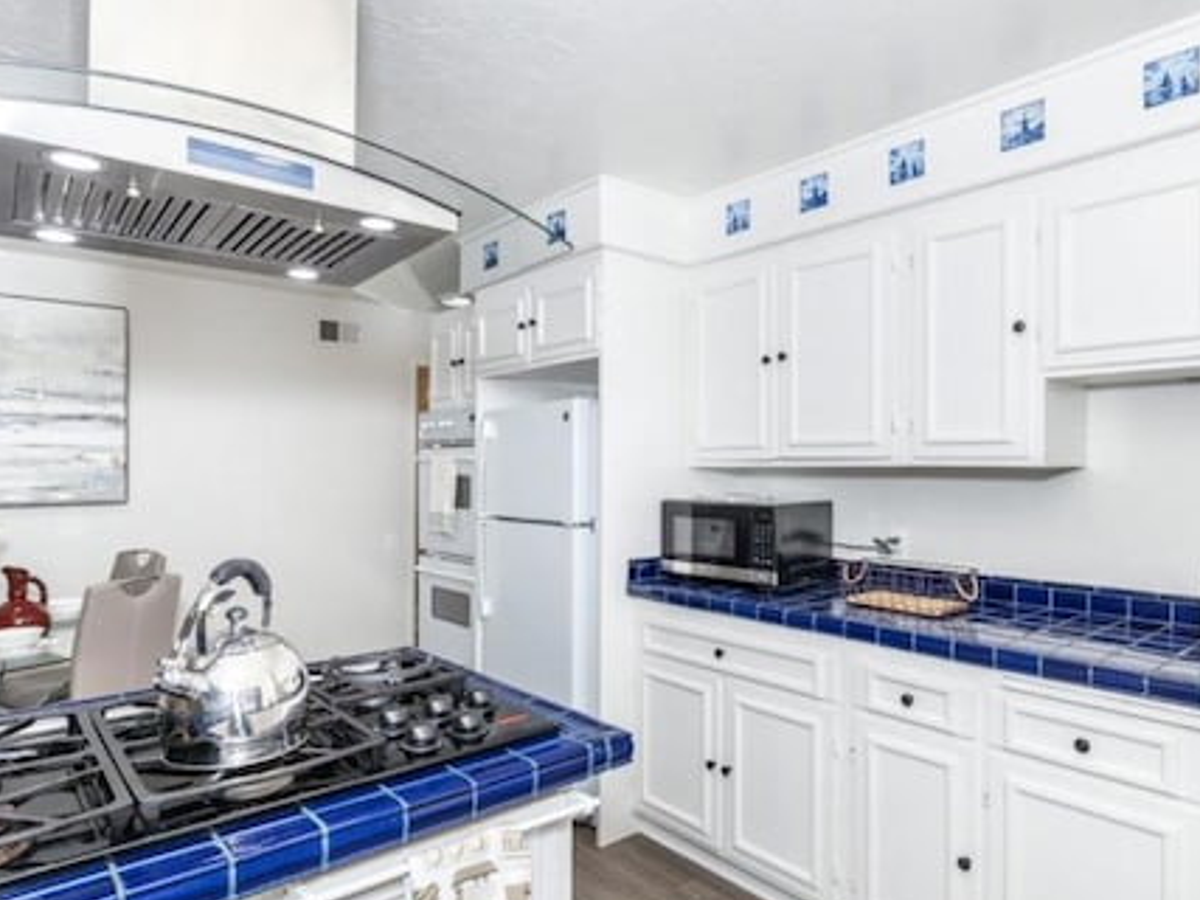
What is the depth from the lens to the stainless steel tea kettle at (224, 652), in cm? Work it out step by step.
Edges: (234, 558), (234, 768)
True size parallel to the image plane ≈ 31.0 cm
Apparent size = 768 - 558 = 210 px
Focal length ≈ 790 px
Distance from the camera = focal length · true size / apparent size = 790 · 31.0 / 210 = 116.6 cm
